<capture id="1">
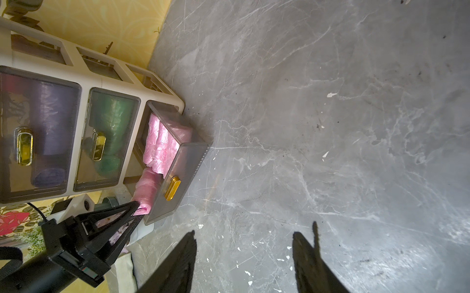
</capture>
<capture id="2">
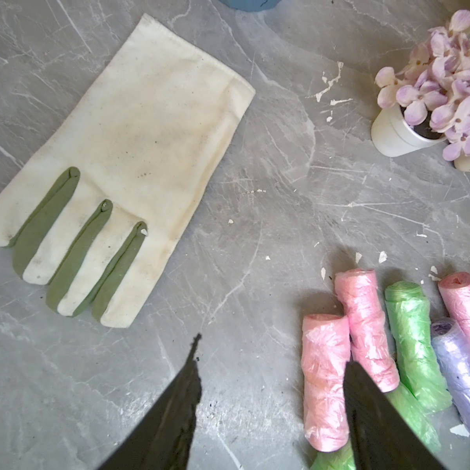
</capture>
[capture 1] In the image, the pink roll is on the left.
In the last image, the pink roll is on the right.
